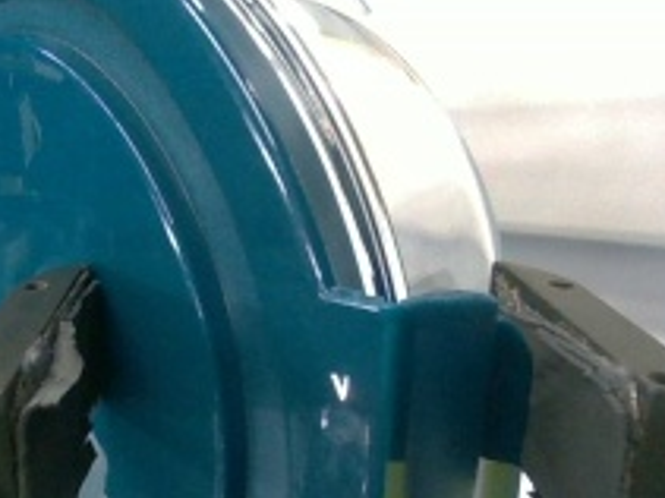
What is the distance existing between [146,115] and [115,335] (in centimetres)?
3.0

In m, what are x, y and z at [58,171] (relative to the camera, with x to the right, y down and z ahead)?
(-0.040, -0.011, 0.096)

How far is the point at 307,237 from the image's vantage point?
6.9cm

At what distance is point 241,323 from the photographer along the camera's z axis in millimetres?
76

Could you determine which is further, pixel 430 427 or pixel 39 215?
pixel 39 215

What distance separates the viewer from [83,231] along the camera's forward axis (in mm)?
93

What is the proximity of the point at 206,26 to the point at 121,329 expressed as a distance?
41 mm

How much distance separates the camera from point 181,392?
8.2 centimetres

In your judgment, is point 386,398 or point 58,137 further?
point 58,137

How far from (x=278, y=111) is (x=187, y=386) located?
0.112 feet

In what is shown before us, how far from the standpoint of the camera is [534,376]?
0.084m

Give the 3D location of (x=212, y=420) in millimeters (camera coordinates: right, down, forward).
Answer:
(-14, 20, 80)

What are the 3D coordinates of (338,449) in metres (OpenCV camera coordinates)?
(0.000, 0.021, 0.071)

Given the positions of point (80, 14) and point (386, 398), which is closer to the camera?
point (386, 398)

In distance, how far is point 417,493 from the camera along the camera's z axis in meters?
0.070

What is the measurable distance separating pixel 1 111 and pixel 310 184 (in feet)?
0.217

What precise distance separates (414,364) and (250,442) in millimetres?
25

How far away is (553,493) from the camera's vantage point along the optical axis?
0.265 feet

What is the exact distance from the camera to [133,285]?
0.280 feet

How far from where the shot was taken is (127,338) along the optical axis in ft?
0.288

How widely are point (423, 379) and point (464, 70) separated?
0.365 metres
